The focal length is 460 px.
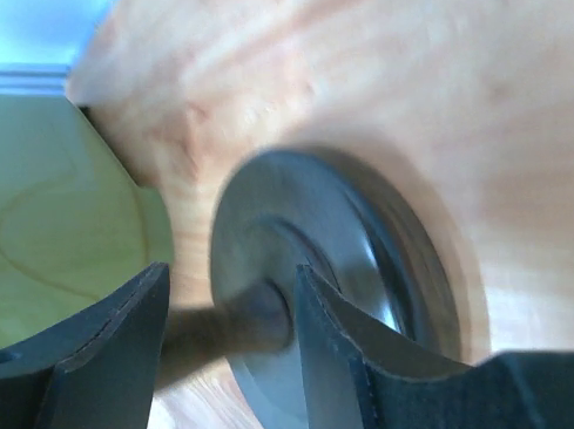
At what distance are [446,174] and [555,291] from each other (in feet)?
0.158

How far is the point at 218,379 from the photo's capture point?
334 millimetres

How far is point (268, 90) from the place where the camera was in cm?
23.6

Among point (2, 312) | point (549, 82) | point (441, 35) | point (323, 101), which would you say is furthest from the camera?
point (2, 312)

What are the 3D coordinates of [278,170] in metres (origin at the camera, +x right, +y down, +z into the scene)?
(-0.004, -0.019, 0.200)

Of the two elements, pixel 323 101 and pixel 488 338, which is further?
pixel 323 101

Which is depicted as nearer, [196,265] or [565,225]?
[565,225]

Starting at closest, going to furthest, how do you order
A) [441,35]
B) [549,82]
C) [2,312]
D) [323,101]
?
[549,82] → [441,35] → [323,101] → [2,312]

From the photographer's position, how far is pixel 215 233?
0.256 meters

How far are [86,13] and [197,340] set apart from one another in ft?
1.602

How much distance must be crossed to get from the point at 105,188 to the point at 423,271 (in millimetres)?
276

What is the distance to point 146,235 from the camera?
362mm

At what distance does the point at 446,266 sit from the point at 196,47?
21.7 cm

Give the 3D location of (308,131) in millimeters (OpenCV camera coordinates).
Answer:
(9, -39, 215)

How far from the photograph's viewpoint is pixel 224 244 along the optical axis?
244mm

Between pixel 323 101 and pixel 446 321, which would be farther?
pixel 323 101

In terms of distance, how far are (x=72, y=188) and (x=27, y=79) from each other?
0.450 metres

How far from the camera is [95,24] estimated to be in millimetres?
542

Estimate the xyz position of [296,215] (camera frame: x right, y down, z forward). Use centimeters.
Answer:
(0.4, 0.0, 19.2)

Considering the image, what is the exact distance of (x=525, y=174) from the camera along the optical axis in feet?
0.450

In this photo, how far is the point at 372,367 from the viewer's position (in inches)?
2.72

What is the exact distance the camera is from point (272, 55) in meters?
0.230
